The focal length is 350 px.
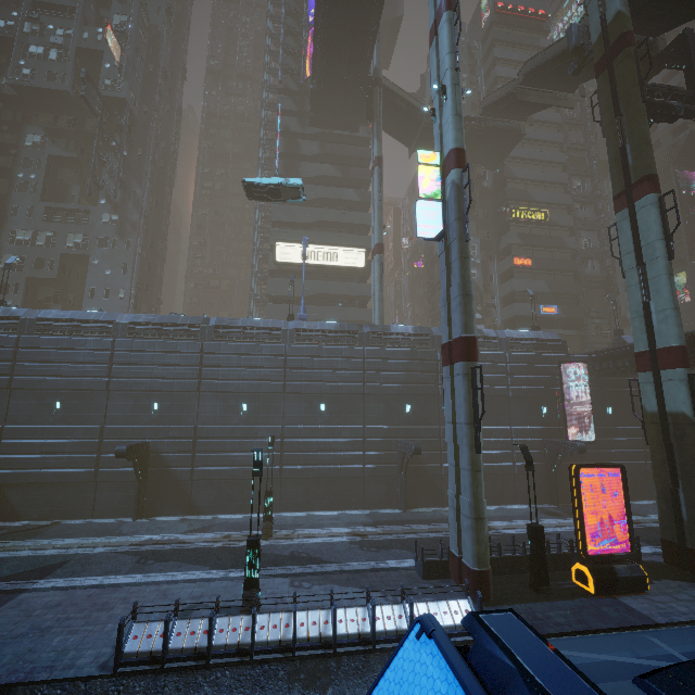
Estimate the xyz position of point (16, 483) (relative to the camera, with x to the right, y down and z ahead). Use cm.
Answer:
(-2117, 873, 2225)

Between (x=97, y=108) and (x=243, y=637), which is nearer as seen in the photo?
(x=243, y=637)

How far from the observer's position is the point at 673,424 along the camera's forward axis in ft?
53.5

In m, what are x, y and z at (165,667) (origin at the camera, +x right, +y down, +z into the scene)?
(-5.03, 8.85, 9.62)

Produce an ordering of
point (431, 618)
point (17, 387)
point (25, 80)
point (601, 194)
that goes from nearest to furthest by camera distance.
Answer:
point (431, 618)
point (17, 387)
point (25, 80)
point (601, 194)

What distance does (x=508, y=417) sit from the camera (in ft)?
92.2

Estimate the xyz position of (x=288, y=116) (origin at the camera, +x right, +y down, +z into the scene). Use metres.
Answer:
(-7.31, -28.49, 42.91)

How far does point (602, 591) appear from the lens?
13523 millimetres

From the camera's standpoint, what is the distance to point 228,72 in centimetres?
7388

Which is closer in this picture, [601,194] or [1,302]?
[1,302]

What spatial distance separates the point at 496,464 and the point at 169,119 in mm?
60229

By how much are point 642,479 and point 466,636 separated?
89.9 feet

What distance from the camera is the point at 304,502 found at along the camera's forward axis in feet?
81.1

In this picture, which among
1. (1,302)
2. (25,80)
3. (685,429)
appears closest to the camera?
(685,429)

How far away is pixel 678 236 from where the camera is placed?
4875 cm

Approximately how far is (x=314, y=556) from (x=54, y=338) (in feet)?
74.3

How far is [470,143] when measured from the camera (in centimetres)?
4106

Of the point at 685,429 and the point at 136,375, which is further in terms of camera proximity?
the point at 136,375

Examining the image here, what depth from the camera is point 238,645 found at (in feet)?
33.4

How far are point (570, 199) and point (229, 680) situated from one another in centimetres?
5623

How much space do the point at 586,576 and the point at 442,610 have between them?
6.80m

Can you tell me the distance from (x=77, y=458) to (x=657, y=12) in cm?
4609

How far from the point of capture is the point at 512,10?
4769 centimetres
